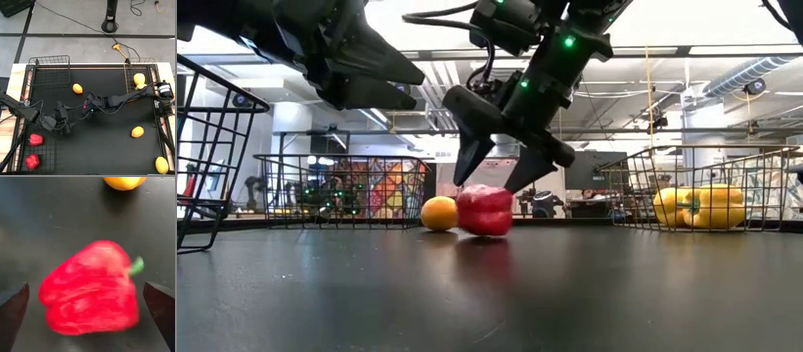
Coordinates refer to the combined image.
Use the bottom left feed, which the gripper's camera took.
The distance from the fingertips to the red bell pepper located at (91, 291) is 0.2 centimetres.
